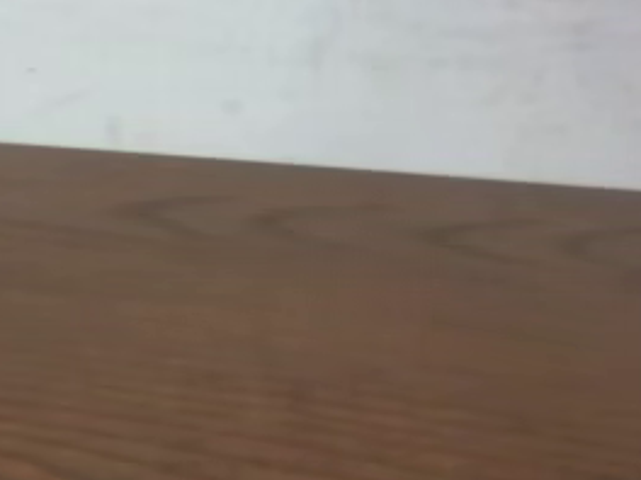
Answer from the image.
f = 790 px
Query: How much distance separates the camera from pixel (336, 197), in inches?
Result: 23
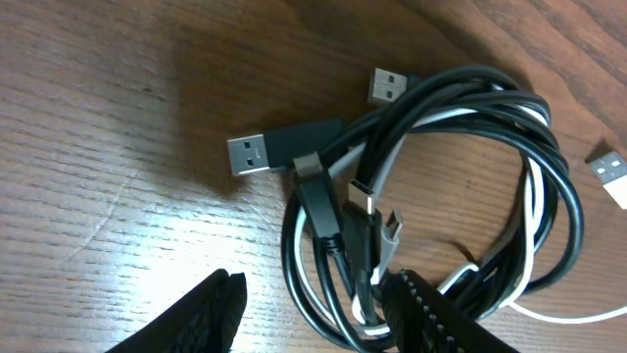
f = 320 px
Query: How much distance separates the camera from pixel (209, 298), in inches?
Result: 3
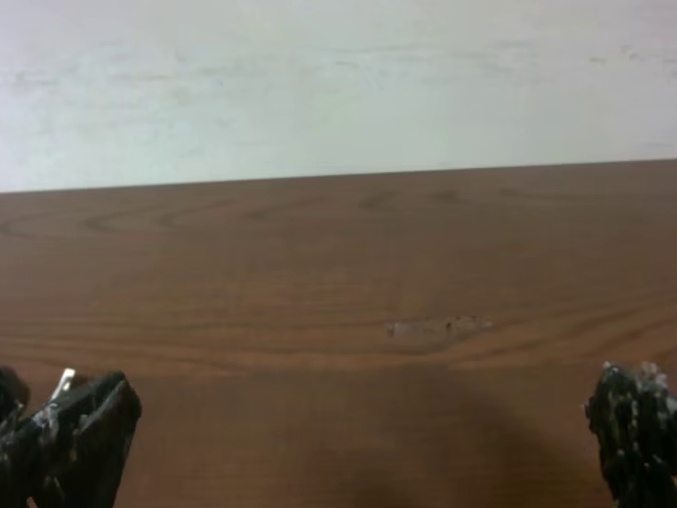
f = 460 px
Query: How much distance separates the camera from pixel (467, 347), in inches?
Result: 13
